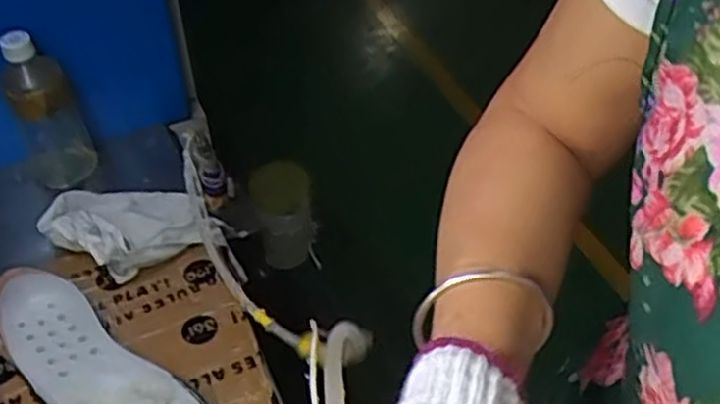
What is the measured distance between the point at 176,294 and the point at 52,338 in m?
0.12

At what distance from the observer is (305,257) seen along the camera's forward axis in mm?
953

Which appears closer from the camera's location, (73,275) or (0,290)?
(0,290)

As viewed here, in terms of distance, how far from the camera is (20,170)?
2.643 feet

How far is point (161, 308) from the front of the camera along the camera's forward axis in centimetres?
71.9

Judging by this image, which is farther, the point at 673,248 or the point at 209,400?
the point at 209,400

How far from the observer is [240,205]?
85.4 centimetres

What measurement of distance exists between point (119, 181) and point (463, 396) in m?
0.66

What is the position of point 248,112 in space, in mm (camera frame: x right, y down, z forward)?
(-139, -112, 941)

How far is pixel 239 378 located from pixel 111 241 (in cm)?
18.3

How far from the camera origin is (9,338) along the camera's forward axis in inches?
25.87

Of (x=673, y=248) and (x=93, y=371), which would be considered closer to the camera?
(x=673, y=248)

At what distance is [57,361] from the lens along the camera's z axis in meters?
0.65

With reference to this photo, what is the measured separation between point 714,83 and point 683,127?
0.02m

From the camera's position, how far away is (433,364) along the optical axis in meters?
0.28

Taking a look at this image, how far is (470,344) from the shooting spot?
28.5 centimetres

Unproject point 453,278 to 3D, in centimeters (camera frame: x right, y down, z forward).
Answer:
(4.0, 3.3, 32.6)

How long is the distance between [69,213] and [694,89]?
0.66 m

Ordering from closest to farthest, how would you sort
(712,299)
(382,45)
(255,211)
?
(712,299), (255,211), (382,45)

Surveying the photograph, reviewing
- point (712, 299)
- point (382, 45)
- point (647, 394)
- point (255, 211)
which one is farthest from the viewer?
point (382, 45)

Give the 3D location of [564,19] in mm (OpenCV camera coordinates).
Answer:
(94, -85, 349)

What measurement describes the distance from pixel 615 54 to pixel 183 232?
524 mm

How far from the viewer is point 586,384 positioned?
421mm
